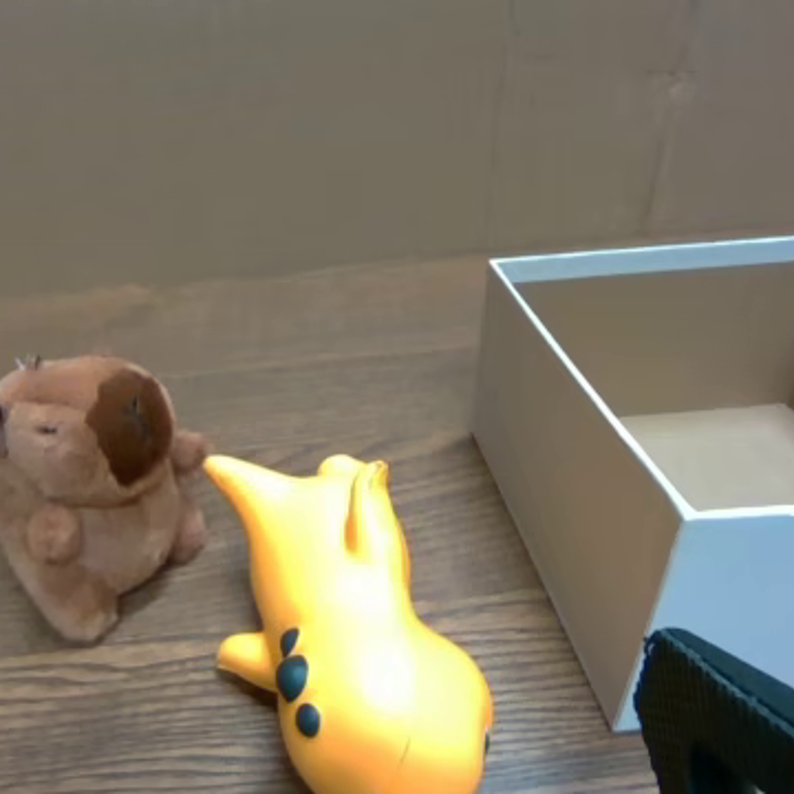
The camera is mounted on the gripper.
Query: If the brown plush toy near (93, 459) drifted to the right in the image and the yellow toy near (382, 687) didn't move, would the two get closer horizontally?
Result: Yes.
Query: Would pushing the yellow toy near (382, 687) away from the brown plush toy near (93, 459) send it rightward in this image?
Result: Yes.
